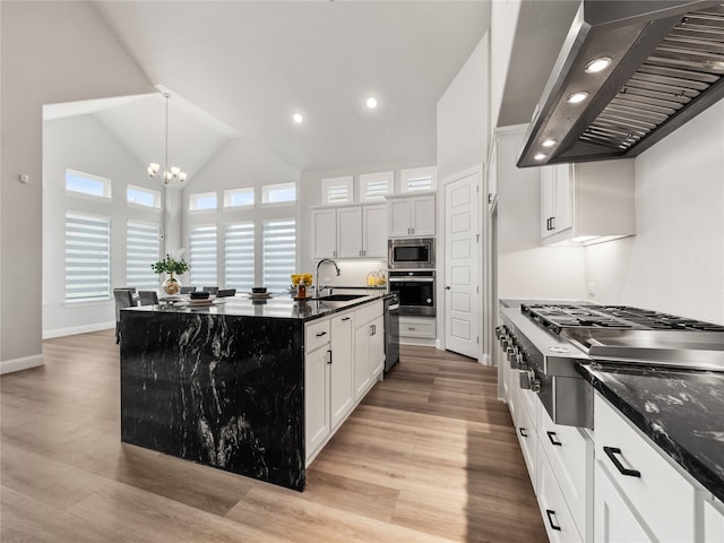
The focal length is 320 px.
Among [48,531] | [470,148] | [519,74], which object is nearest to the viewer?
[48,531]

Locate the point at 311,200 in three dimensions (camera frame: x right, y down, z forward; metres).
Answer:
(-1.07, -1.50, 6.76)

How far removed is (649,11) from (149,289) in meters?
9.16

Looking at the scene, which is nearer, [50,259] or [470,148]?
[470,148]

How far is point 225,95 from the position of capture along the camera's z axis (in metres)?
5.42

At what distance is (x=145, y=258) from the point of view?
7613mm

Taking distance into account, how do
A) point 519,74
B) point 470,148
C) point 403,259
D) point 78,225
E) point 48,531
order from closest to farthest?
point 48,531 < point 519,74 < point 470,148 < point 403,259 < point 78,225

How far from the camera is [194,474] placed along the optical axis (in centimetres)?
185

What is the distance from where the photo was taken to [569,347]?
1.06 metres

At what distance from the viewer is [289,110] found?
17.6ft

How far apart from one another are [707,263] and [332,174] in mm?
6067

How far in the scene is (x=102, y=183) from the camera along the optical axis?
668cm

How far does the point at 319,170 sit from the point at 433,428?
5626 mm

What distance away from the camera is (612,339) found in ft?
3.66

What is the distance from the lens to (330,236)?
6.07 meters

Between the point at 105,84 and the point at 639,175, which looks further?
the point at 105,84

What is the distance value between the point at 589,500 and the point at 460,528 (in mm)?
817

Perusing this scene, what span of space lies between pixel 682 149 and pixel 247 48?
508cm

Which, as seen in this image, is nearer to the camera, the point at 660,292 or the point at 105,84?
the point at 660,292

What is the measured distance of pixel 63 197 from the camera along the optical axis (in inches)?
235

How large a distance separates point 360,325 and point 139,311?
5.12 feet

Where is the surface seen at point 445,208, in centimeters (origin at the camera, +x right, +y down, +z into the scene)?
(122, -92, 468)

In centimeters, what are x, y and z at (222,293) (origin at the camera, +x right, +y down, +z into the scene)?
(-199, 31, 453)
